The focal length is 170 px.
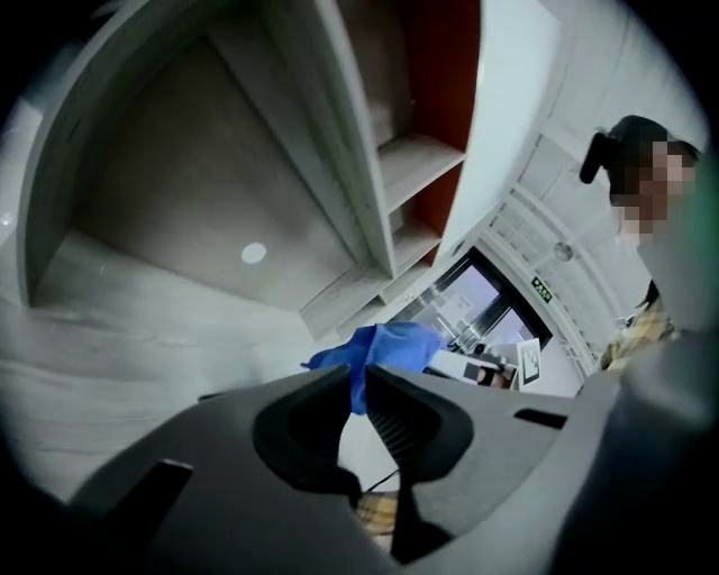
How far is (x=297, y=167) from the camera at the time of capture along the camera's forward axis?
0.231m

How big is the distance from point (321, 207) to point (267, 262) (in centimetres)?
17.0

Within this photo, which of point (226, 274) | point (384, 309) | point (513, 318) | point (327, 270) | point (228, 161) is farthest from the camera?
point (513, 318)

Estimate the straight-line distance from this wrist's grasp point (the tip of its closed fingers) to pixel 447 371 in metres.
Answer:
0.119

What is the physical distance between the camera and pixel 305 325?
56.4 cm

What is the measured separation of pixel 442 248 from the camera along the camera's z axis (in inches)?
45.13

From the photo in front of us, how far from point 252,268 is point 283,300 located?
170mm

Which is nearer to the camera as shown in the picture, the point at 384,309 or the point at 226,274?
the point at 226,274

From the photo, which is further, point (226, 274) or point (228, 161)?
point (226, 274)

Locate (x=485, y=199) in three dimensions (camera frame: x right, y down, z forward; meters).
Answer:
(0.890, -0.620, 0.952)

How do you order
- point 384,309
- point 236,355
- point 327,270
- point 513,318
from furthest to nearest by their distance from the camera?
point 513,318
point 384,309
point 327,270
point 236,355

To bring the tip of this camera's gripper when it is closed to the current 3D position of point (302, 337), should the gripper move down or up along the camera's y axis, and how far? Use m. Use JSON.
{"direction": "down", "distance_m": 0.100}

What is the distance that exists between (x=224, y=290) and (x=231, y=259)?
0.270 feet

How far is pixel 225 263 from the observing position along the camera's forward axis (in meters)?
0.279

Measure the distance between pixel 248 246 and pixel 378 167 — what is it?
0.271 meters

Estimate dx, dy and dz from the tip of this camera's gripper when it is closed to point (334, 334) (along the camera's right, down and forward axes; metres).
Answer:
(-0.123, 0.162, 0.647)

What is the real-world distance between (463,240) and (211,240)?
2051 millimetres

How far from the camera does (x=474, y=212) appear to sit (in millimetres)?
1020

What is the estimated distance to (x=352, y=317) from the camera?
31.17 inches

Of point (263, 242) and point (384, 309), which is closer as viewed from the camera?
point (263, 242)

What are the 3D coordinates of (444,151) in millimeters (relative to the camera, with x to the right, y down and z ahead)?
(158, -253, 245)

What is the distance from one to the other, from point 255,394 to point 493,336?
9.448 feet

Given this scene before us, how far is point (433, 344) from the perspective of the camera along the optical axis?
175 millimetres

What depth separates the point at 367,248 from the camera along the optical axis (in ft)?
1.708

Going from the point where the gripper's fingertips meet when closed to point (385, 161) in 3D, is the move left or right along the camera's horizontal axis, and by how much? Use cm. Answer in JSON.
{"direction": "right", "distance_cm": 4.1}

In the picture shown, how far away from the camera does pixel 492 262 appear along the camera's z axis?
2.174 meters

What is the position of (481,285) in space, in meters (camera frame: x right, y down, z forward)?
(1.853, -0.022, 2.254)
